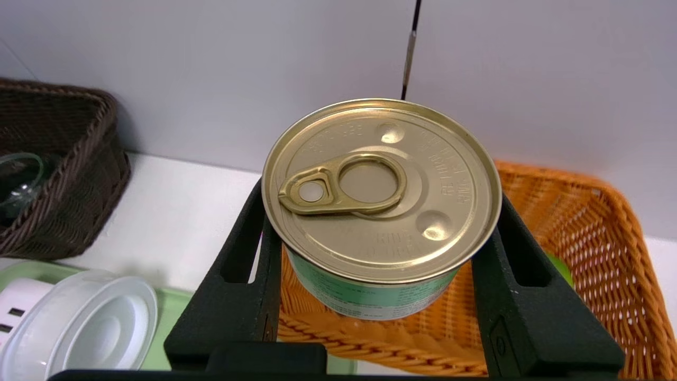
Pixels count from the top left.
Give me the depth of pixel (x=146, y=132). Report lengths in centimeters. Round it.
43 centimeters

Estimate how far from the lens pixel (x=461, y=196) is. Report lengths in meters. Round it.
0.11 meters

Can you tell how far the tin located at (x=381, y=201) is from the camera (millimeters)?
105 millimeters

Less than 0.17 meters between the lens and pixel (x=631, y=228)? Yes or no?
no

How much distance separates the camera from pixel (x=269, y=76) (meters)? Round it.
0.31 meters

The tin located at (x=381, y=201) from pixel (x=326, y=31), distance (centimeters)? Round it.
20 centimeters

